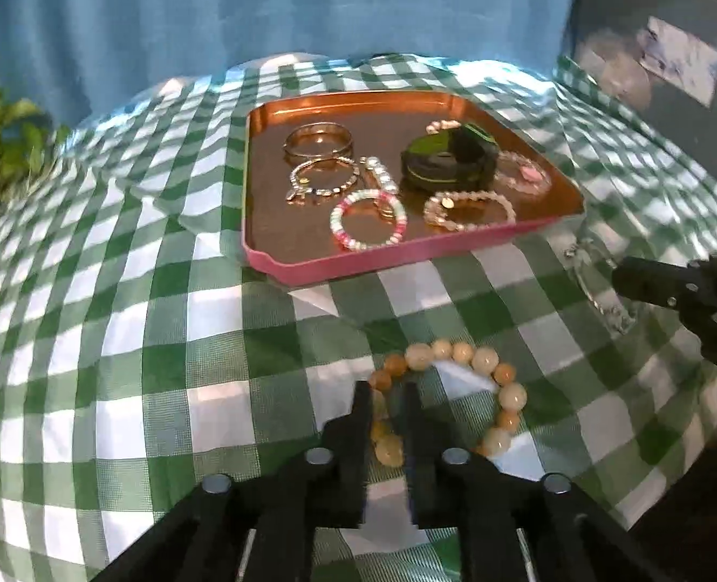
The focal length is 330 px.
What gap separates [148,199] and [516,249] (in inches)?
10.88

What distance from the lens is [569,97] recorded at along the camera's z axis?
47.6 cm

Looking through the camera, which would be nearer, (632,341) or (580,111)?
(632,341)

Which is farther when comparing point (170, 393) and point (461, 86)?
point (461, 86)

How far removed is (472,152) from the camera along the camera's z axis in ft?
0.740

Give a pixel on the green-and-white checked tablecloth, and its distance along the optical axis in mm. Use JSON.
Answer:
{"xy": [111, 370], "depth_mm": 141}

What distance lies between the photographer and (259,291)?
17.4 centimetres

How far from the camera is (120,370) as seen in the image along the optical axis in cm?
14.1

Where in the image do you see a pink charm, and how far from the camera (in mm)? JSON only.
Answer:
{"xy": [524, 176], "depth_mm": 247}

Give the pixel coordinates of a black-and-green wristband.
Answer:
[446, 156]

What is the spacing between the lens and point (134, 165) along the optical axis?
0.277m

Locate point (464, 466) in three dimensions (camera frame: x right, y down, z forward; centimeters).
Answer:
(2.6, 4.3, 7.1)

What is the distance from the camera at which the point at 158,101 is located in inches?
16.53

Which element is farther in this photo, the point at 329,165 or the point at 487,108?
the point at 487,108

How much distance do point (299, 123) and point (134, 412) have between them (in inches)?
11.86

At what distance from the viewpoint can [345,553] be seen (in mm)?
97

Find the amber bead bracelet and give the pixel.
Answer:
(467, 386)

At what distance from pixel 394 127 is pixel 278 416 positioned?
0.950 feet

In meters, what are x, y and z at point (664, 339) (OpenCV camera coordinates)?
(0.203, 0.030, 0.149)

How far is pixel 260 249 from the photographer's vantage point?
0.646ft

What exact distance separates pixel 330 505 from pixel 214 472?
0.258ft
